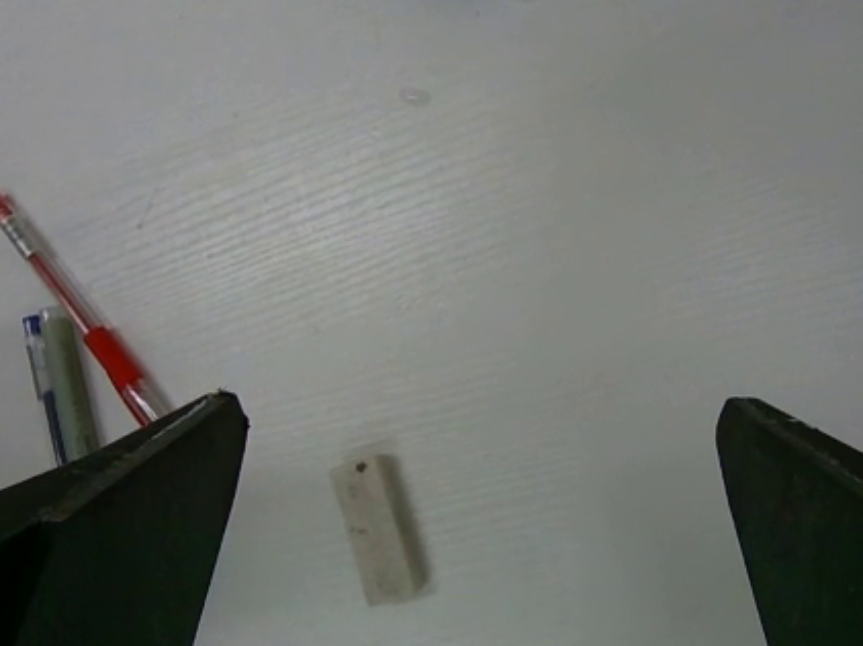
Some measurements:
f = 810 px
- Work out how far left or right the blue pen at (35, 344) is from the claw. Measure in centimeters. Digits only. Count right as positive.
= -19.1
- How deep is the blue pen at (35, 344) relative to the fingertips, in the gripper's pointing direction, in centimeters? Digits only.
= 12.9
